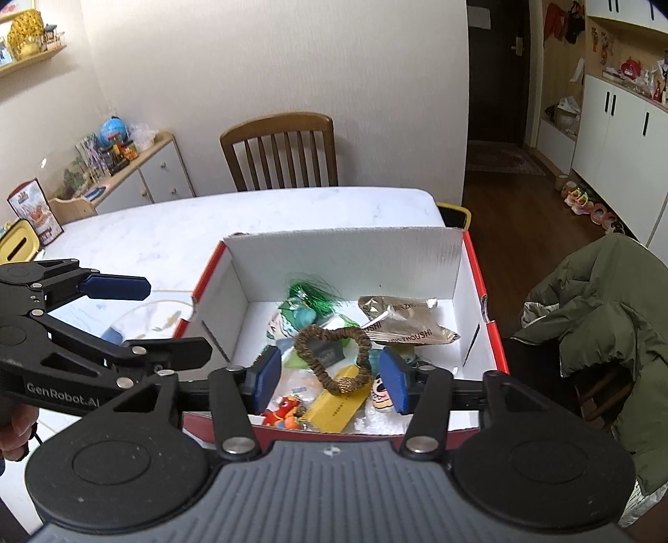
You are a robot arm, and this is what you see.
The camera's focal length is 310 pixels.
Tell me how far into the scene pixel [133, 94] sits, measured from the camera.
about 104.6 centimeters
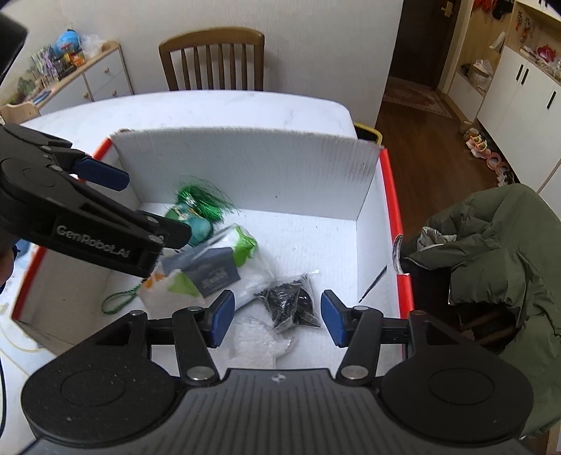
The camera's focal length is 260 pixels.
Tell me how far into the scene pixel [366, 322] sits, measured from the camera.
about 8.4 centimeters
